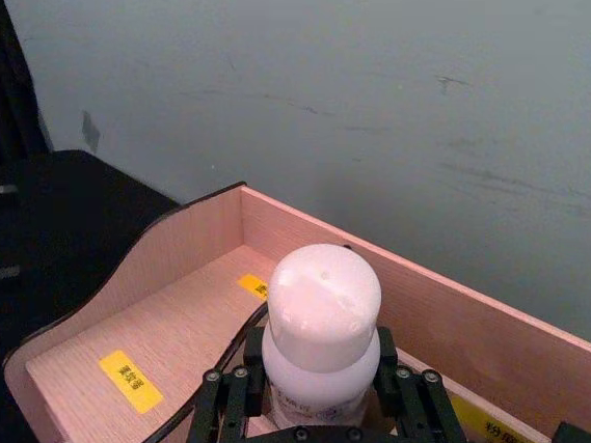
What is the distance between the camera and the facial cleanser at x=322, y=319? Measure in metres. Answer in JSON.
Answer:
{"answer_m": 0.119}
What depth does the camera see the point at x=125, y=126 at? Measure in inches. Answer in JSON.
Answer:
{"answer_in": 24.2}
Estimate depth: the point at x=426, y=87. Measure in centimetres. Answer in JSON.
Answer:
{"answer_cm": 28.5}
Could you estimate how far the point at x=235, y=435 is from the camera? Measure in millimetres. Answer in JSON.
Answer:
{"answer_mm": 116}
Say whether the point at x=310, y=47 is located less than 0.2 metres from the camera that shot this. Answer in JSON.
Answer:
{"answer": false}
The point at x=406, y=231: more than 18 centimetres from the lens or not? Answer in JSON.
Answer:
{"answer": true}
